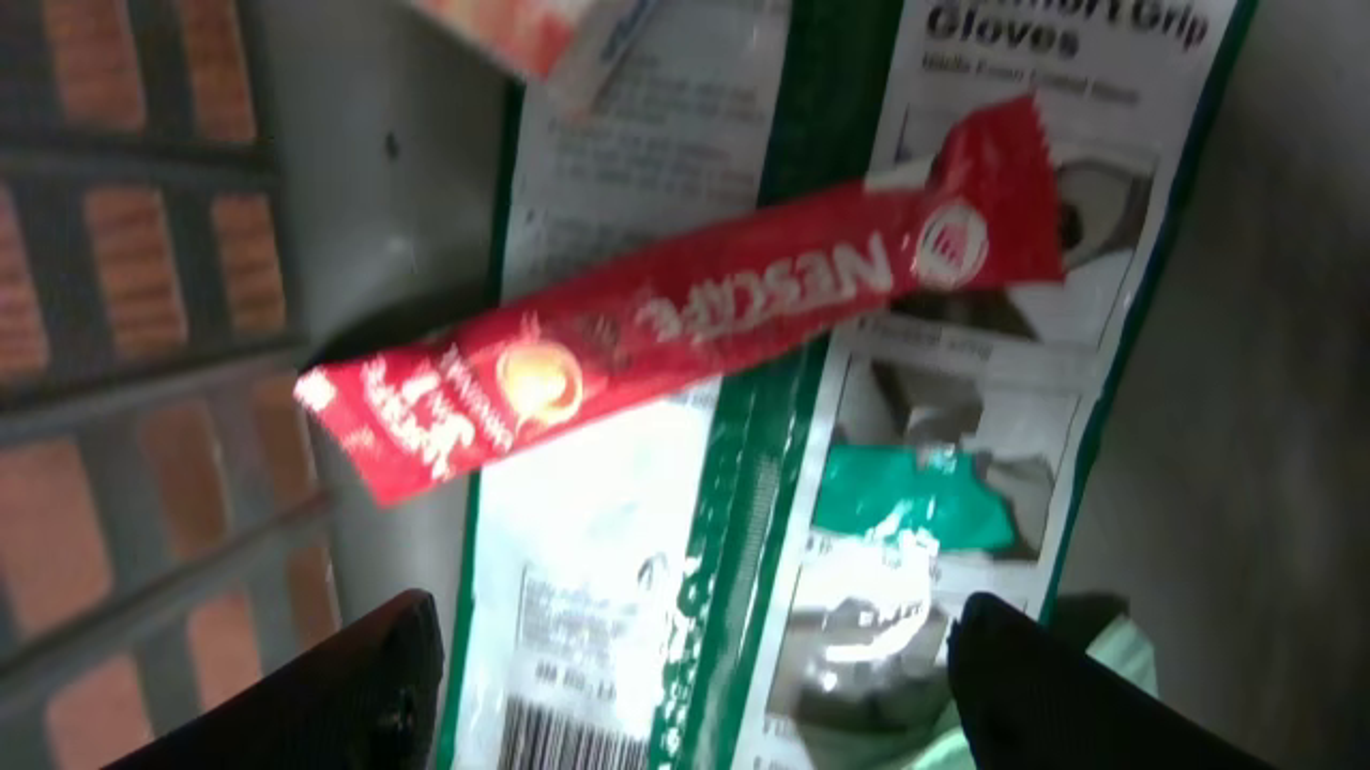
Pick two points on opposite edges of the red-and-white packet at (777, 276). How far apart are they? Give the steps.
Actual size ≈ 15.0 cm
Endpoints: (329, 427), (1053, 184)
Size in pixels = sqrt((1053 - 329)^2 + (427 - 184)^2) = 764 px
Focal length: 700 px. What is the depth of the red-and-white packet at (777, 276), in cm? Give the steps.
Distance = focal length * actual size / size in pixels = 700 * 15.0 / 764 = 13.7 cm
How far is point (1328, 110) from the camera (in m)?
0.130
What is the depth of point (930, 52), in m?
0.127
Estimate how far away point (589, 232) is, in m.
0.146
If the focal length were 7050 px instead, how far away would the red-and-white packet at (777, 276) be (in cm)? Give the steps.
Distance = focal length * actual size / size in pixels = 7050 * 15.0 / 764 = 138.4 cm
